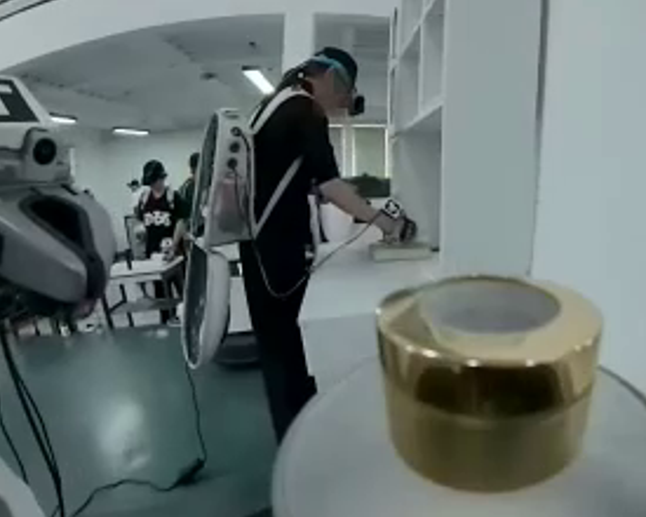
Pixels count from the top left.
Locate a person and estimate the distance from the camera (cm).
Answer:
(290,224), 144.4 cm
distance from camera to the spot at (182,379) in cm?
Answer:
250.9 cm.
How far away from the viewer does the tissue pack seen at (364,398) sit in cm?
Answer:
Not found.
